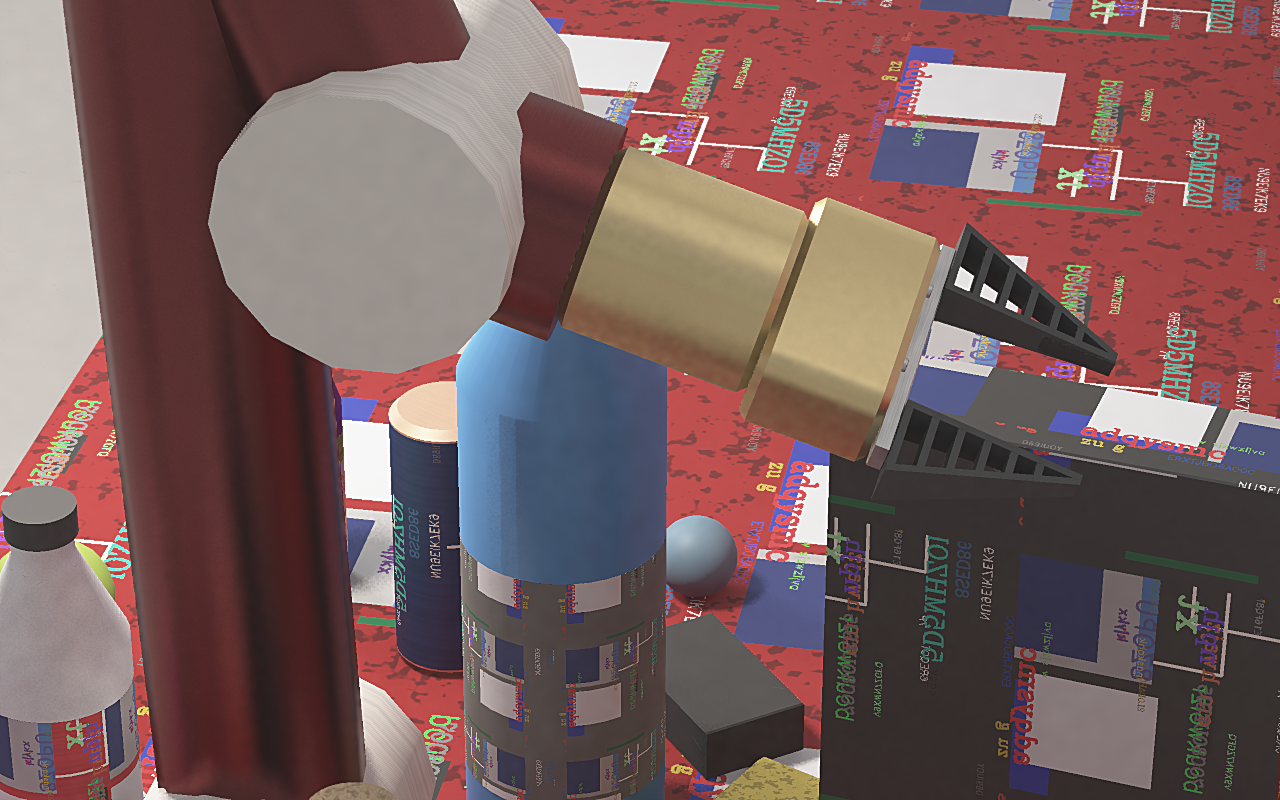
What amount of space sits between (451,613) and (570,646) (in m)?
0.191

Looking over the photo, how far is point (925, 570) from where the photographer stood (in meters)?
1.453

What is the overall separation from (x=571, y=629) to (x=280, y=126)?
377 mm

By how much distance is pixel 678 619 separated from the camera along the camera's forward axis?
6.008 feet

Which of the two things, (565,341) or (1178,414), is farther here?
(565,341)

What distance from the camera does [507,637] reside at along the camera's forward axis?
5.222 feet

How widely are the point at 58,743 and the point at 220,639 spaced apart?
16.8 cm

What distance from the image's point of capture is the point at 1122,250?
216.8 centimetres

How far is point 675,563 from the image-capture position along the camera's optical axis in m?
1.827

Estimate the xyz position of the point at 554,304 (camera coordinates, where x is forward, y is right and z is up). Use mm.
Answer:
(1302, -29, 33)

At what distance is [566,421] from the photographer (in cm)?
153.2

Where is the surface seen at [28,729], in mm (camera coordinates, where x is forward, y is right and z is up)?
(1538, -249, -134)

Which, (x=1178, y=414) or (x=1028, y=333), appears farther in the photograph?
(x=1178, y=414)

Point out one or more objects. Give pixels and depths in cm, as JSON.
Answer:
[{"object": "box", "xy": [725, 701], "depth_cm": 172.4}]

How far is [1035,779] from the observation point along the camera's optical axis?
58.33 inches

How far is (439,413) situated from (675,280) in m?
0.454

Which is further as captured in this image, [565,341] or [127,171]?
[565,341]

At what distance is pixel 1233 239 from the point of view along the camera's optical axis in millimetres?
2180
